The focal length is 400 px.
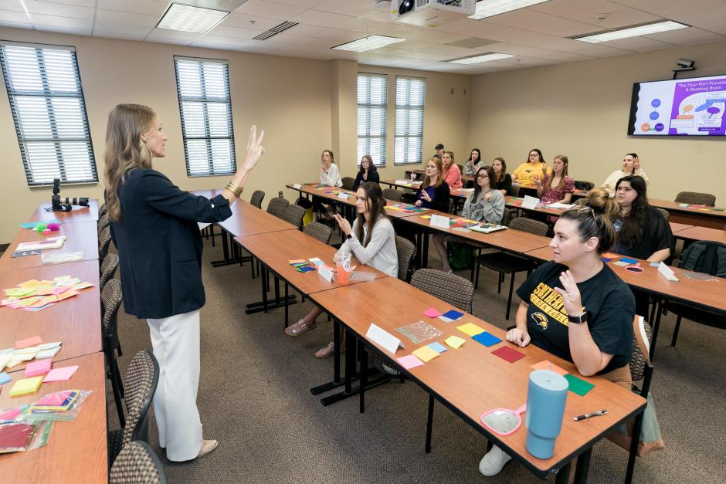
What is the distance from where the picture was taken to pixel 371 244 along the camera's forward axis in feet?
9.77

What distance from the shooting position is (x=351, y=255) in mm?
2937

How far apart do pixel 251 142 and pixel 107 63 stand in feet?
18.9

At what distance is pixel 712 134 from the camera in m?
6.42

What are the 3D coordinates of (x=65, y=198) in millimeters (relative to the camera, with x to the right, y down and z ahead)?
(-4161, -605, 5592)

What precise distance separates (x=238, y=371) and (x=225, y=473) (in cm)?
97

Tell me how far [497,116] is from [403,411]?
9.02m

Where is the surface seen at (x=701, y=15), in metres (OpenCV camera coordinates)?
(3.96, -2.65, 4.71)

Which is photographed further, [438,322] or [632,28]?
[632,28]

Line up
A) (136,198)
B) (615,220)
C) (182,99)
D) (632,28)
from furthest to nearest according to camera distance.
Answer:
(182,99), (632,28), (615,220), (136,198)

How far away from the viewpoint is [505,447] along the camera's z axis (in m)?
1.27

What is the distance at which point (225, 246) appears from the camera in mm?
5330

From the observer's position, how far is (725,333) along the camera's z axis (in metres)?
3.54

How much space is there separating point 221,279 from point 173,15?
10.6 feet

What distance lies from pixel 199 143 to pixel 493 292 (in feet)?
18.7

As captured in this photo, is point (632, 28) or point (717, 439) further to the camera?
point (632, 28)

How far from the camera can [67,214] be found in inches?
194

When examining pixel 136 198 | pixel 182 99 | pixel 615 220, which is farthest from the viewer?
pixel 182 99

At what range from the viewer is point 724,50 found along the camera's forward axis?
6.12 meters

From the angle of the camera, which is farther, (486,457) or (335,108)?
(335,108)

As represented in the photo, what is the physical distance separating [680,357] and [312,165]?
6.86 m

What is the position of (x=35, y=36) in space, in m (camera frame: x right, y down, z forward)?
(-4.52, -2.83, 5.51)

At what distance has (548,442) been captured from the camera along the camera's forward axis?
118 cm
